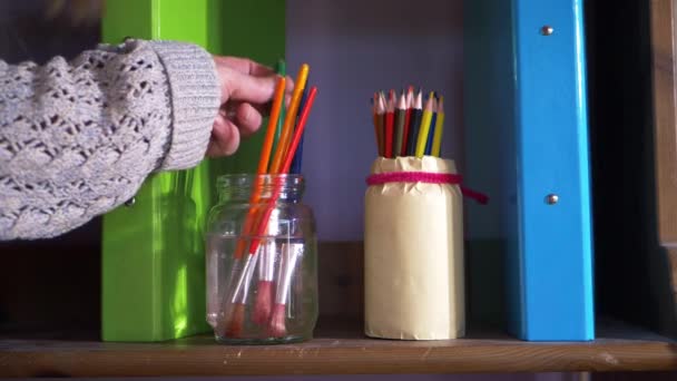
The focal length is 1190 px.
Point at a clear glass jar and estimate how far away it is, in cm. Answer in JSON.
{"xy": [262, 260], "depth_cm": 88.6}
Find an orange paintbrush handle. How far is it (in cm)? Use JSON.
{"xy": [261, 166], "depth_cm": 90.2}
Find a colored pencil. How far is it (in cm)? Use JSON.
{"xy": [406, 119], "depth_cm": 90.3}
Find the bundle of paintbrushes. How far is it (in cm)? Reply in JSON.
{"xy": [266, 230], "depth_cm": 89.3}
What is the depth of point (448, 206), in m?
0.891
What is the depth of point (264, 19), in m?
1.086
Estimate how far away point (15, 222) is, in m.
0.785
